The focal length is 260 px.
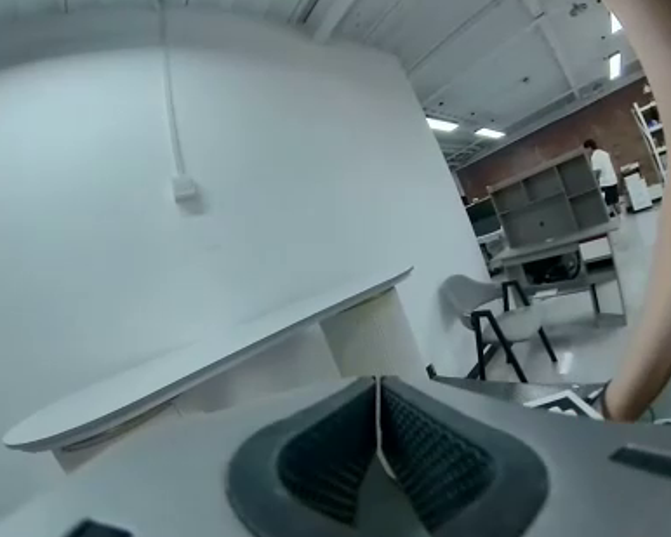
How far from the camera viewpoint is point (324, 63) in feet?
5.095

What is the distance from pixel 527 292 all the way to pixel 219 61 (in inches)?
116.46

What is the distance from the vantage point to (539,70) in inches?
98.62

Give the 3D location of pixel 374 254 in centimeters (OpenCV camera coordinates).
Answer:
(21.7, -7.7, 144.3)

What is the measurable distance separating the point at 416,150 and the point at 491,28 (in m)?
1.798

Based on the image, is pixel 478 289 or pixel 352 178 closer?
pixel 352 178

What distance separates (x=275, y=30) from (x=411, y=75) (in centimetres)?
178.5

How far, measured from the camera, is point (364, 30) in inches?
68.41

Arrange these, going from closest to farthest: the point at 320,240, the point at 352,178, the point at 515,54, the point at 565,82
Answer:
1. the point at 320,240
2. the point at 352,178
3. the point at 515,54
4. the point at 565,82

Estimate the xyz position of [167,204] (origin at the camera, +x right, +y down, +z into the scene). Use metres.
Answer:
(-0.684, -0.246, 0.966)

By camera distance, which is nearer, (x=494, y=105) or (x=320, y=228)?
(x=320, y=228)

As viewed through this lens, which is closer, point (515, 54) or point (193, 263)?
point (193, 263)

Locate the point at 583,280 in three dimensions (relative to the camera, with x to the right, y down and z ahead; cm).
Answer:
(182.6, 13.5, 145.1)

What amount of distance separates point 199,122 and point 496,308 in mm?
2257

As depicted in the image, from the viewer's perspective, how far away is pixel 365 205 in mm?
1480

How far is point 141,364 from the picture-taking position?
83.3 cm

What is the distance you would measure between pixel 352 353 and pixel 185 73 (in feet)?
4.972

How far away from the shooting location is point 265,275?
3.691 ft

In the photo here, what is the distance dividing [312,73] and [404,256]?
135.9 centimetres

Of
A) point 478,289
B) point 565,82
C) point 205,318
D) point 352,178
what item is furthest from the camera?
point 565,82

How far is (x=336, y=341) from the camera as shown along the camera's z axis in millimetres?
819

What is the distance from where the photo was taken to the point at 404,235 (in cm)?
158.9

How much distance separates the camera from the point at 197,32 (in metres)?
1.106
